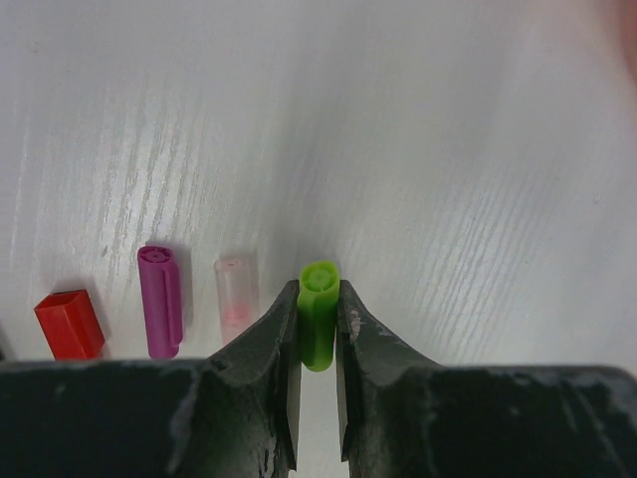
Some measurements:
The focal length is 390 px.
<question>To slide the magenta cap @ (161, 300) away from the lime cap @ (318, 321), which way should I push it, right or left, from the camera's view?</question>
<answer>Left</answer>
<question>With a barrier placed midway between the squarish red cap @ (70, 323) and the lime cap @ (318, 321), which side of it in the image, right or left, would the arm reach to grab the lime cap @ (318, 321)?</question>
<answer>Right</answer>
